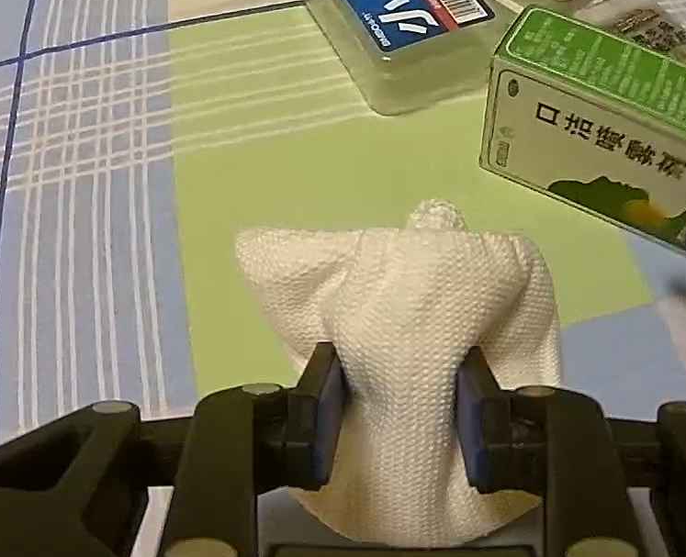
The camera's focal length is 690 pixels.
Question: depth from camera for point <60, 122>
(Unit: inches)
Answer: roughly 10.4 inches

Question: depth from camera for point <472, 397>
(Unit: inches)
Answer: roughly 4.8 inches

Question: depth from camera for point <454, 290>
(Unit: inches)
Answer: roughly 5.8 inches

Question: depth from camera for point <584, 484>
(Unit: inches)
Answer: roughly 3.0 inches

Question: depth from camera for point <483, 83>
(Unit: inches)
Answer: roughly 10.2 inches

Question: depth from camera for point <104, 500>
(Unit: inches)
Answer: roughly 3.1 inches

